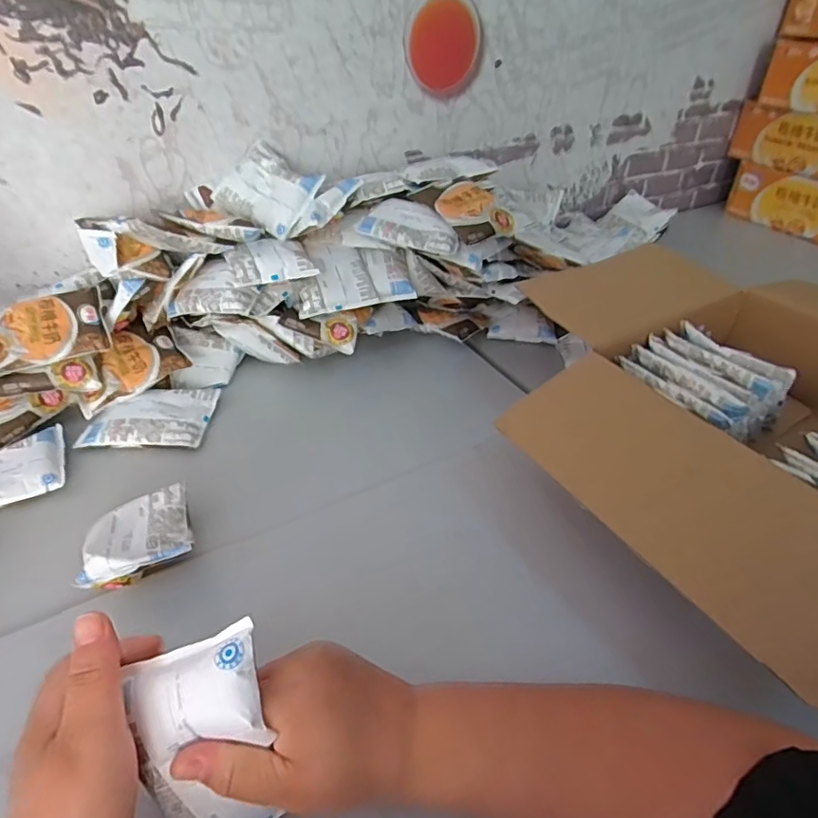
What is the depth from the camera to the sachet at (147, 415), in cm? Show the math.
Opposite edges: (74, 448), (221, 390)
Physical size across the view: about 18.0 cm
Apparent size = sqrt((221 - 74)^2 + (448 - 390)^2) = 158 px
Focal length: about 540 px
Distance from the camera = focal length * physical size / apparent size = 540 * 18.0 / 158 = 61.5 cm
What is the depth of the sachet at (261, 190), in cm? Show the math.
Opposite edges: (229, 173), (301, 216)
Physical size across the view: about 10.7 cm
Apparent size = sqrt((301 - 229)^2 + (216 - 173)^2) = 84 px
Distance from the camera = focal length * physical size / apparent size = 540 * 10.7 / 84 = 68.8 cm
